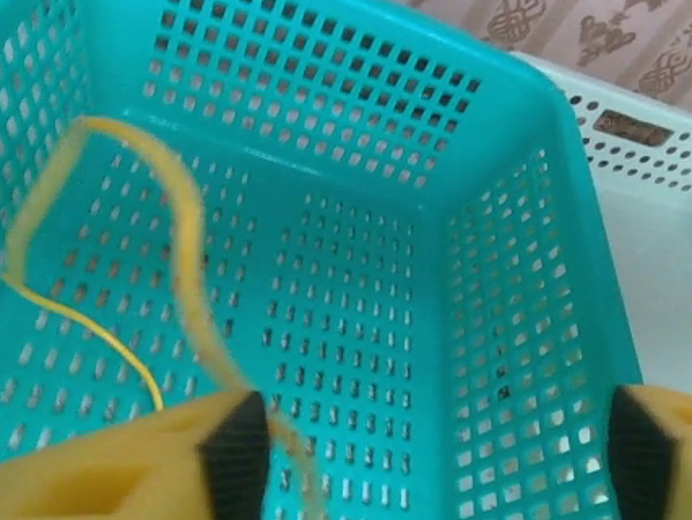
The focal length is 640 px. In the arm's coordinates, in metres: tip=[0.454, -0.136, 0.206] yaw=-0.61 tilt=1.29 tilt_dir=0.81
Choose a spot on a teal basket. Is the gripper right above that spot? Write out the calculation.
Teal basket: at (535, 283)
Where the gripper would land: below the picture
Gap right in the picture ≈ 0.110 m
Gap up in the picture ≈ 0.136 m
Picture right, in the arm's axes = (cos(yaw), sin(yaw)) = (cos(-0.61), sin(-0.61)) = (0.820, -0.573)
Picture up, in the arm's axes = (-sin(yaw), cos(yaw)) = (0.573, 0.820)
Move = gap right × picture right + gap up × picture up = 0.110 × (0.820, -0.573) + 0.136 × (0.573, 0.820) = (0.168, 0.048) m
Target = tip + move = (0.454, -0.136) + (0.168, 0.048) = (0.622, -0.088) m
Distance to move = √(0.168² + 0.048²) = 0.175 m
Lined up (within 0.02 m)? 0.175 ≥ 0.02, so no
